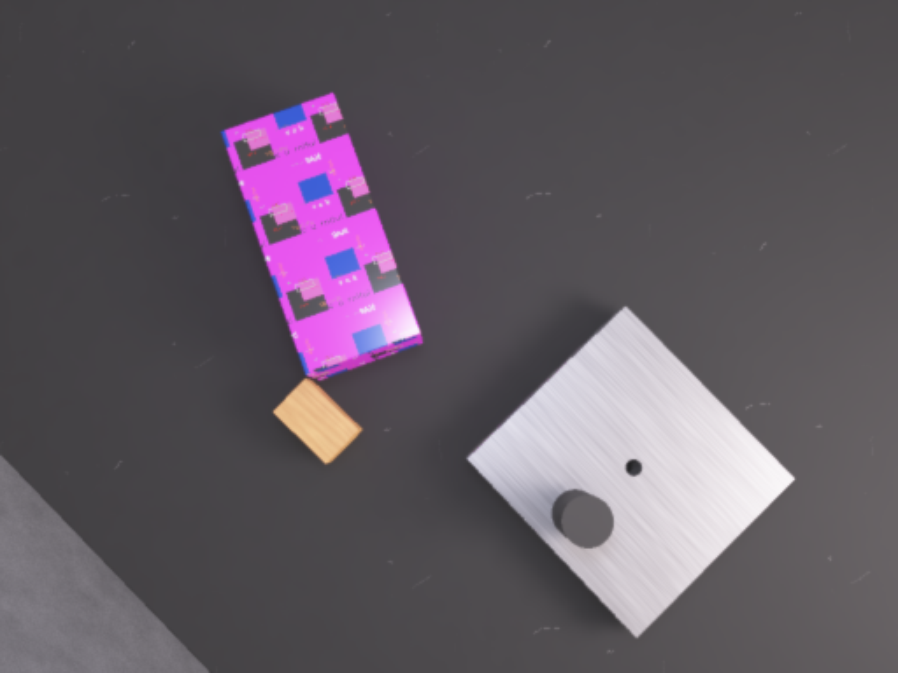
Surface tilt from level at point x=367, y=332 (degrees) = 0
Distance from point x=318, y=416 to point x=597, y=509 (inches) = 9
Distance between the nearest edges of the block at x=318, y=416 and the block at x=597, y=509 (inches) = 3
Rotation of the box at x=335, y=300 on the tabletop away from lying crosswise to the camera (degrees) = 70
